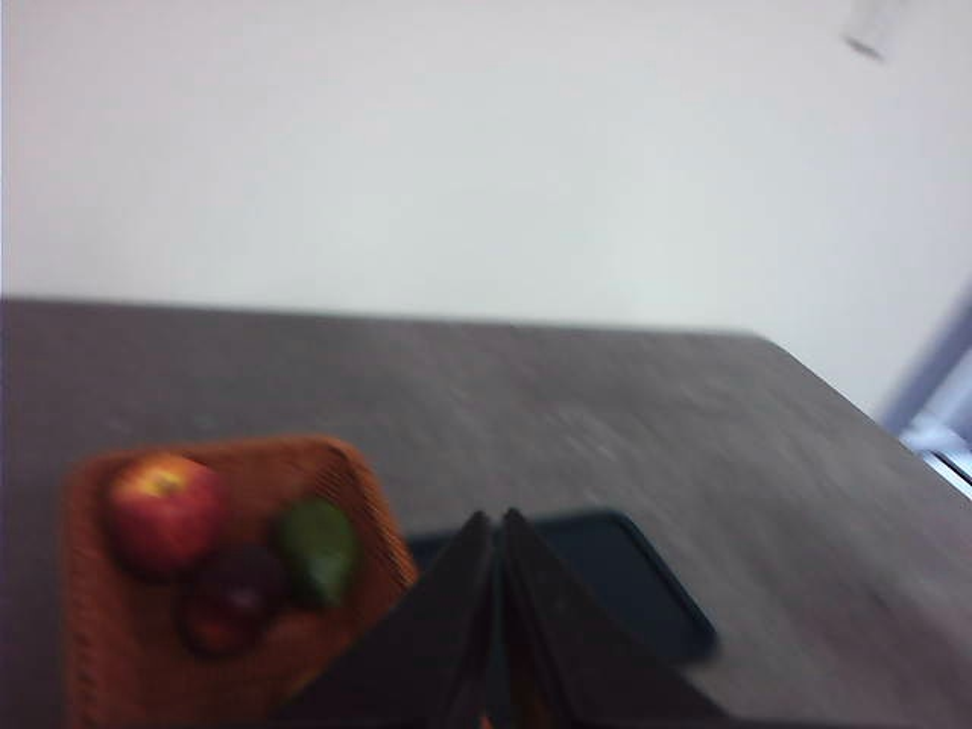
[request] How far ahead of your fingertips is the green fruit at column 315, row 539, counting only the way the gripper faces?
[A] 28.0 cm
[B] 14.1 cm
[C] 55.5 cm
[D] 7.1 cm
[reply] [A]
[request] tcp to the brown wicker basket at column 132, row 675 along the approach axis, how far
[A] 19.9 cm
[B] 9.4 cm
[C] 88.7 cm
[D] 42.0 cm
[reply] [A]
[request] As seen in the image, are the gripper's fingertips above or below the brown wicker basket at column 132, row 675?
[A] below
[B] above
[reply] [B]
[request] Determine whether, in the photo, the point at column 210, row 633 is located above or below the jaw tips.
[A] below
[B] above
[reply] [A]
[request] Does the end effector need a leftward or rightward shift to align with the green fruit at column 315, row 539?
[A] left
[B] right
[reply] [A]
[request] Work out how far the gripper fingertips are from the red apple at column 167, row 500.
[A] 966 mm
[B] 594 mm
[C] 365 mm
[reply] [C]
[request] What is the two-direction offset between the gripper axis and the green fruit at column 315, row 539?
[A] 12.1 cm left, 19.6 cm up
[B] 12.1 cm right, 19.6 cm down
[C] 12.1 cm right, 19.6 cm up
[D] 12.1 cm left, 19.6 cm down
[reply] [D]
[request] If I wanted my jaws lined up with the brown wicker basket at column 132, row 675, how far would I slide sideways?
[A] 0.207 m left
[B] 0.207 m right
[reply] [A]
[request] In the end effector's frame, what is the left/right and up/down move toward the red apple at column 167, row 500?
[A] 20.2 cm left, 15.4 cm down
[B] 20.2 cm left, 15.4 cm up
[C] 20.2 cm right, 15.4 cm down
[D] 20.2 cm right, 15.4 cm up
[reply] [A]
